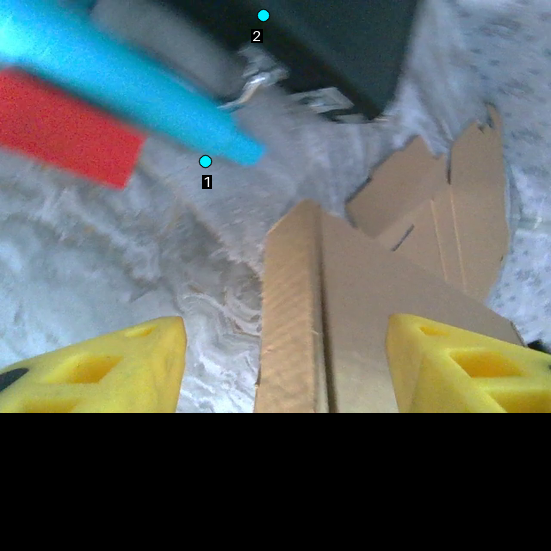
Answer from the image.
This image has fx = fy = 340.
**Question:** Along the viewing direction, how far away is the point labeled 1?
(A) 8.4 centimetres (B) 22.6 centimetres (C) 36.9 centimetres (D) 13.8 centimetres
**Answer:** (B) 22.6 centimetres

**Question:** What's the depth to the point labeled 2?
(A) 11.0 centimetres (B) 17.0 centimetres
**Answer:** (B) 17.0 centimetres

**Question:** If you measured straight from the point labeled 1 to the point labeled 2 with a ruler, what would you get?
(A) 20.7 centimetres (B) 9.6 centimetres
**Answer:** (B) 9.6 centimetres

